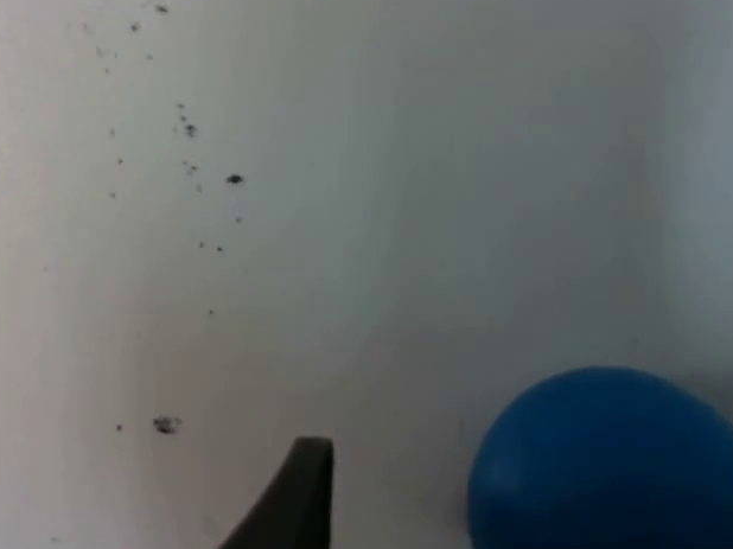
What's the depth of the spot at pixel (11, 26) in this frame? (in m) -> 0.136 m
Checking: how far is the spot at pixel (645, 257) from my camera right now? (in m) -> 0.132 m
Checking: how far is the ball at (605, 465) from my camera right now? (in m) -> 0.100 m
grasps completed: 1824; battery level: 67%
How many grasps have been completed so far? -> So far, 1824 grasps have been completed.
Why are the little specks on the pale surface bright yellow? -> They're not yellow; they're dark.
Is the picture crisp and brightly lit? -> No, it's rather dim and soft, with the dark shape at the bottom edge looking blurry.
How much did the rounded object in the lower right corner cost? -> I can't tell its price from a photo.
